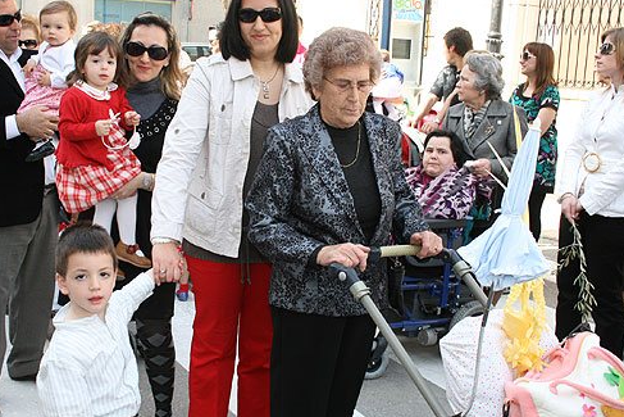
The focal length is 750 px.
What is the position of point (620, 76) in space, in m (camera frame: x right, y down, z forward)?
(1.98, -0.85, 4.90)

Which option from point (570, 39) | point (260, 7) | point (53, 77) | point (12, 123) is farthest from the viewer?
point (570, 39)

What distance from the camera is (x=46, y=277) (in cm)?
455

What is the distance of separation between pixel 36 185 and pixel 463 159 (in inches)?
115

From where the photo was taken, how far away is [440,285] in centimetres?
517

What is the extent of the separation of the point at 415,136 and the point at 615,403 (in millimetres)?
5179

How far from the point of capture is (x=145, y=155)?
13.5 ft

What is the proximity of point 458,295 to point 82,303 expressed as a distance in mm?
3189

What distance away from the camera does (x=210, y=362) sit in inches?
139

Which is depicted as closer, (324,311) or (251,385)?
(324,311)

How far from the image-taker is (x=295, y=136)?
2.95m

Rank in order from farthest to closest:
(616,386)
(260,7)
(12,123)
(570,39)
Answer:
1. (570,39)
2. (12,123)
3. (260,7)
4. (616,386)

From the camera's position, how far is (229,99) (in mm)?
3372

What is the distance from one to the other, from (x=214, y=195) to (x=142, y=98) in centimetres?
112

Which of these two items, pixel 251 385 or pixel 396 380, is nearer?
pixel 251 385

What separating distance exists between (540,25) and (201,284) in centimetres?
1113

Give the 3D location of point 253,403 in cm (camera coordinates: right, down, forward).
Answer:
(-29, 95, 362)

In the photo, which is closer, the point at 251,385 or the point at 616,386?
the point at 616,386

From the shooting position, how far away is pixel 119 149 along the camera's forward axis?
4.06 metres

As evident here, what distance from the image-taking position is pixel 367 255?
2.77 meters

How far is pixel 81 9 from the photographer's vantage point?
93.0 ft

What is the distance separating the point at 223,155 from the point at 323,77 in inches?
25.8

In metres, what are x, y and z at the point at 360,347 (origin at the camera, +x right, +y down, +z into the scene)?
(0.20, 0.58, 3.13)
